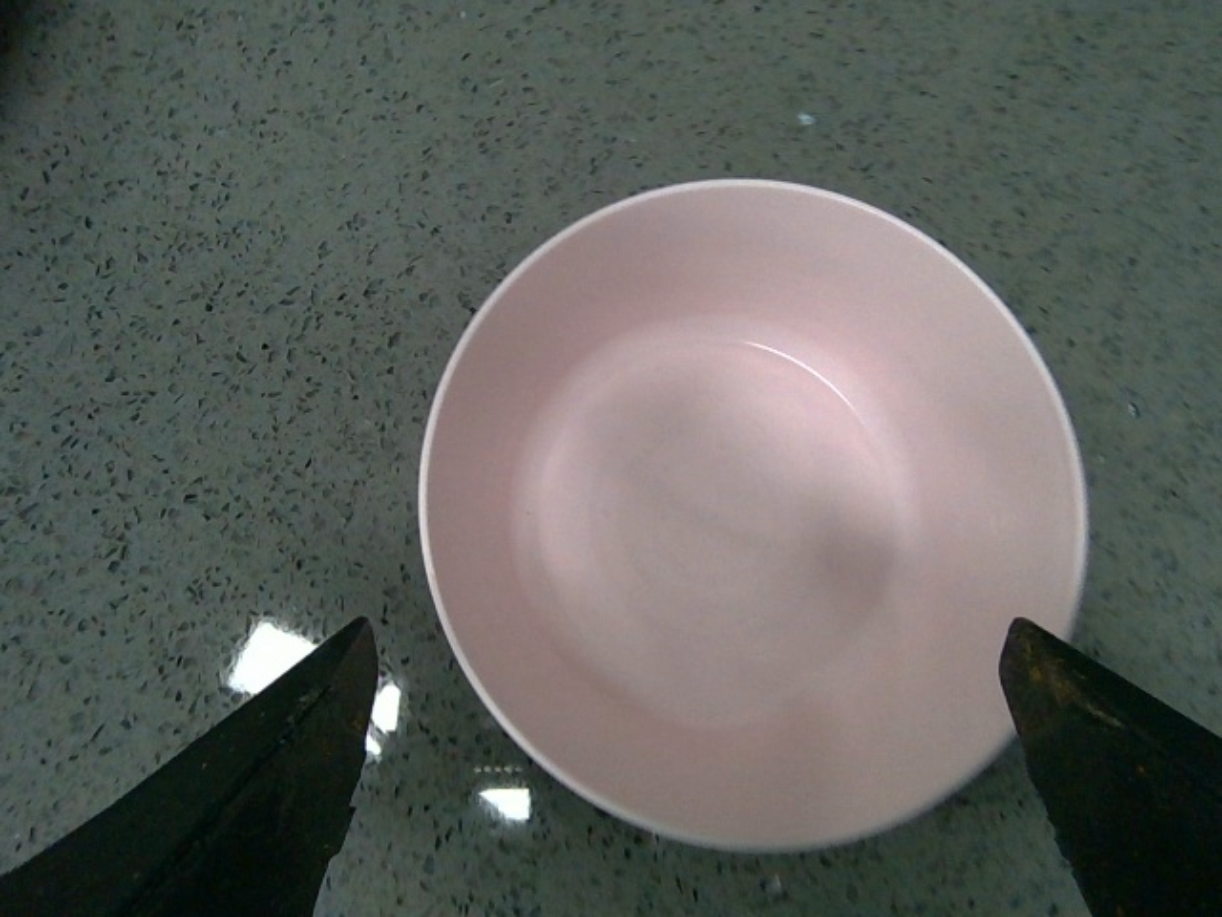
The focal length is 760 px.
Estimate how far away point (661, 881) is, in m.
0.163
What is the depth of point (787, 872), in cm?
16.5
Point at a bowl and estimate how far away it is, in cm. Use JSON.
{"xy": [753, 491], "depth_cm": 17.7}
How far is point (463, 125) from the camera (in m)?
0.193
